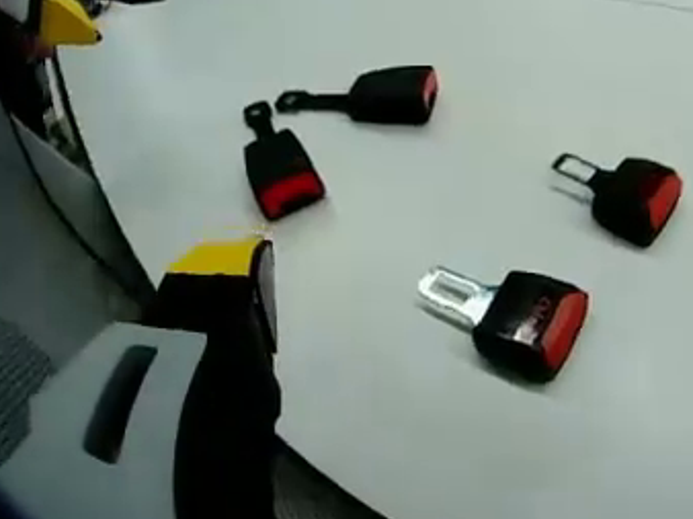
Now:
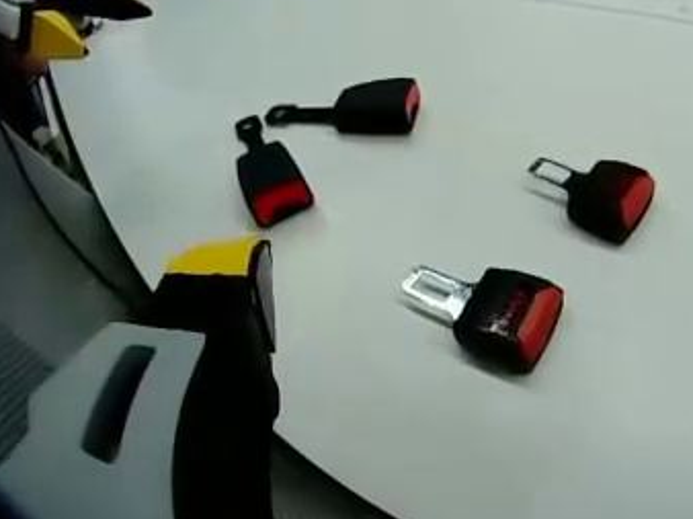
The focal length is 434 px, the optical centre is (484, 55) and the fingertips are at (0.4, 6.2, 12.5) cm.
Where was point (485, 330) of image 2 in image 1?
[506, 336]
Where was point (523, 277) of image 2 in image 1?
[547, 281]
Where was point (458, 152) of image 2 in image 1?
[477, 143]
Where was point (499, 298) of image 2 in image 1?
[522, 303]
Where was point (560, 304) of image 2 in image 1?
[585, 310]
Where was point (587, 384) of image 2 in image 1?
[608, 392]
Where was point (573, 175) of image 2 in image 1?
[597, 173]
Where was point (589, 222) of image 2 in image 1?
[614, 223]
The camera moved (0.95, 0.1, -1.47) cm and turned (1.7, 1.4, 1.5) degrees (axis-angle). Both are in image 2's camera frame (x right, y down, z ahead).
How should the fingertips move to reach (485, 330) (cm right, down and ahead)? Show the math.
Match in image 1: (506, 336)
Lens distortion: too large to triangulate
Depth ≈ 18.6 cm
Right of the camera ≈ 0.0 cm
Down from the camera ≈ 13.8 cm
Offset = (right, down, depth) - fingertips = (0.0, 13.8, 18.6) - (0.4, 6.2, 12.5) = (-0.4, 7.6, 6.1) cm
Would the fingertips close on that exact spot? no
